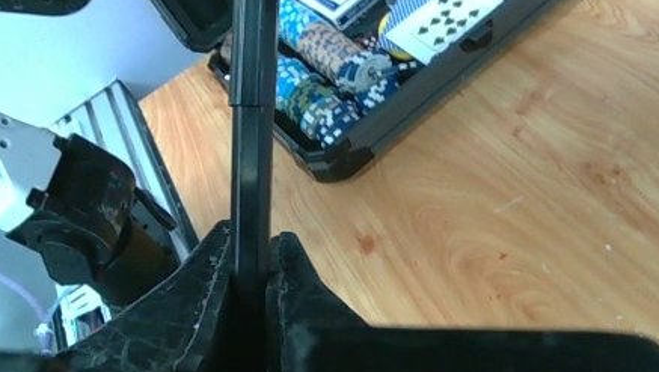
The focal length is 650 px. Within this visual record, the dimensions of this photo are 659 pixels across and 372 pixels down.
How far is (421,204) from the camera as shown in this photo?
491 millimetres

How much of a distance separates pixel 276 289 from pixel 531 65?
0.47 meters

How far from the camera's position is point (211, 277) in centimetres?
10.7

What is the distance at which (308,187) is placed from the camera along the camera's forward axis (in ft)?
1.78

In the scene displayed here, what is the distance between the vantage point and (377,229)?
492 mm

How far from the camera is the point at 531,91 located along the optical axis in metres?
0.52

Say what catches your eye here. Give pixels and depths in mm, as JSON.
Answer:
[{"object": "thin black shaft", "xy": [252, 29], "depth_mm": 106}]

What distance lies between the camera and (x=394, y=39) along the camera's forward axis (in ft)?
1.78

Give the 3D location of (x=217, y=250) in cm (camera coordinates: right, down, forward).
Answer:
(-2.1, 1.2, 12.2)

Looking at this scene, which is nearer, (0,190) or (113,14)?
(0,190)

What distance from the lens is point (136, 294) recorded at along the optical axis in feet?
1.70

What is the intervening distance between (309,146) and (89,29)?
35.3 centimetres

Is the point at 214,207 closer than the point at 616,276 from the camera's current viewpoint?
No

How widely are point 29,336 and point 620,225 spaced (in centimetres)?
48.3

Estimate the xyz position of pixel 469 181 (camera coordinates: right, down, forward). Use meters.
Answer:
(0.102, -0.004, 0.486)

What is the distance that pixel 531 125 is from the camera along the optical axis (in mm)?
495

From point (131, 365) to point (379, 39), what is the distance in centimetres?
50.2

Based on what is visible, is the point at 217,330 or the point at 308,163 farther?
the point at 308,163
